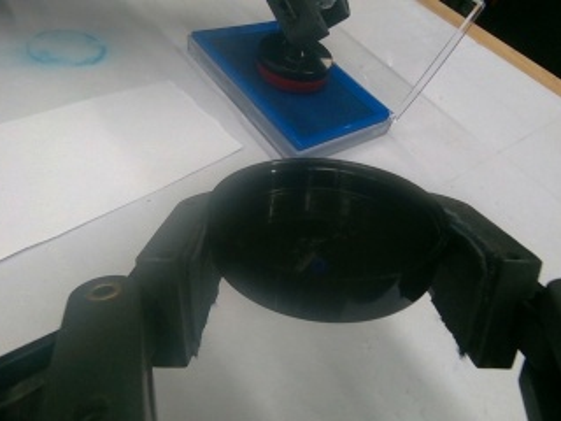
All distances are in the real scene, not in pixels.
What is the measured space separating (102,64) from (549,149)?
346 millimetres

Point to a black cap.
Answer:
(325, 241)

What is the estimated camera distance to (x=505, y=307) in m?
0.073

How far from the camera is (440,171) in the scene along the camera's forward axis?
258 mm

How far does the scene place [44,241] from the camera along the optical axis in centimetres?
17.1

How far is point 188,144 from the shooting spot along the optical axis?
8.86 inches

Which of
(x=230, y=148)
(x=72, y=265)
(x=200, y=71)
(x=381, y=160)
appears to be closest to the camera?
(x=72, y=265)

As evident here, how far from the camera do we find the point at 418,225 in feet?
0.322

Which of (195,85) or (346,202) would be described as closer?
(346,202)

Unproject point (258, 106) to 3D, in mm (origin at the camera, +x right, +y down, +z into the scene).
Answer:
(-14, -65, 239)

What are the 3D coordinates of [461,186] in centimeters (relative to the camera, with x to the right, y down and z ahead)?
(12.2, -1.6, 25.2)

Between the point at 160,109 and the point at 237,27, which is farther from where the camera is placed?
the point at 237,27

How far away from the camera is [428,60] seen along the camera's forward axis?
0.359 meters

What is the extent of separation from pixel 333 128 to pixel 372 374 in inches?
5.67

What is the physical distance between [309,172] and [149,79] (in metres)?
0.180

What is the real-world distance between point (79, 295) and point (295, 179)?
7.4cm

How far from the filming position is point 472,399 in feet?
0.532

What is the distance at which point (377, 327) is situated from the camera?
0.175 meters
